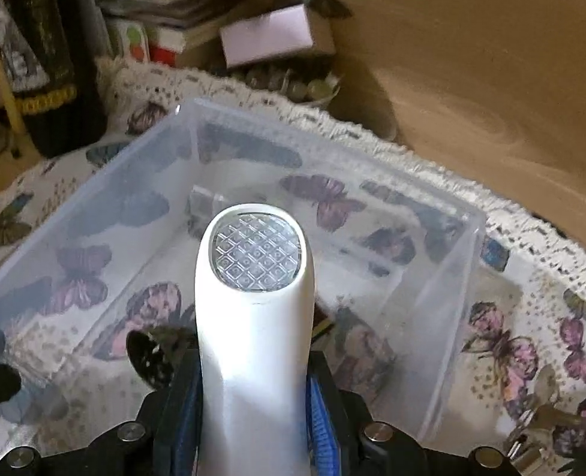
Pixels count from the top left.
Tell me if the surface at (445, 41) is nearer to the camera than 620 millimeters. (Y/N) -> Y
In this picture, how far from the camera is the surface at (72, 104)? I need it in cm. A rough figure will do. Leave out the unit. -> 24
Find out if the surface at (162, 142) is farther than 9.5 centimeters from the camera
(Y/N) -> Y
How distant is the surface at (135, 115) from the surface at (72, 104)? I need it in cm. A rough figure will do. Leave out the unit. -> 5
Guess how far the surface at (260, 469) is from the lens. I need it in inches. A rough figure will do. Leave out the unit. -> 3
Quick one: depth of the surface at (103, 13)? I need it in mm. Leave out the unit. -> 219
